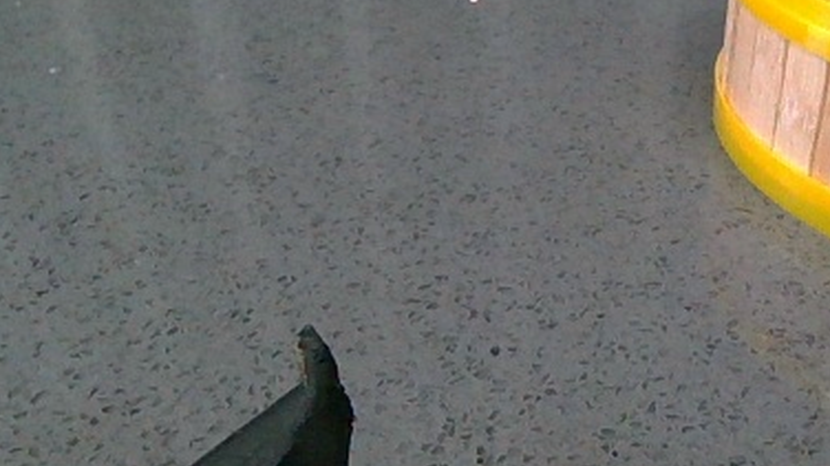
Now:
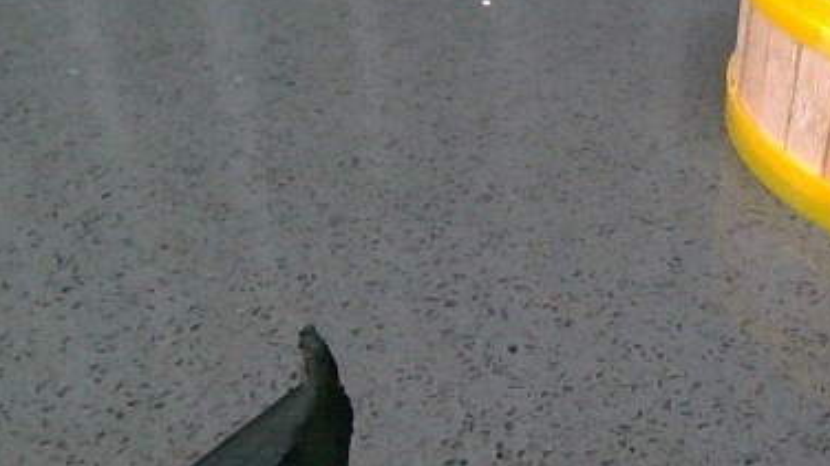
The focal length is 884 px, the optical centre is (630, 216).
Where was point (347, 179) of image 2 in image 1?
[330, 179]
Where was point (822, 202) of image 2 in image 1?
[810, 200]
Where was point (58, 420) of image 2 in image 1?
[30, 427]
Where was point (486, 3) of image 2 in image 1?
[473, 0]
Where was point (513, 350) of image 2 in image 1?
[495, 352]
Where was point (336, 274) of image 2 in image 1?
[317, 276]
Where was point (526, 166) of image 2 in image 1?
[511, 165]
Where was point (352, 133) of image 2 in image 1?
[335, 132]
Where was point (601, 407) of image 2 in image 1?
[584, 410]
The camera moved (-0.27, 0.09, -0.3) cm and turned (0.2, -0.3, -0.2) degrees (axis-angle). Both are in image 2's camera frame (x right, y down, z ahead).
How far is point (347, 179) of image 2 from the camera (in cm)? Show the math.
Match in image 1: (330, 179)
Lens distortion: small
With the camera's turn undone = (330, 179) rotated by (-0.2, 0.3, 0.2) degrees = (335, 181)
Disparity in x = 335 - 347 = -12 px
Pixels from centre = 335 - 630 = -295 px
Depth = (focal length × move right - pixels from centre × move ahead) / disparity = (884 × (-0.27) - (-295) × (-0.3)) / (-12) = (-238.68 - 88.5) / (-12) = -327.18 / (-12) = 27.3 cm
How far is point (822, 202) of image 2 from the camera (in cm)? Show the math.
Match in image 1: (810, 200)
Lens distortion: small
With the camera's turn undone = (810, 200) rotated by (-0.2, 0.3, 0.2) degrees = (815, 204)
Disparity in x = 815 - 822 = -7 px, too small to triangulate
Estimated depth ≈ 26.1 cm
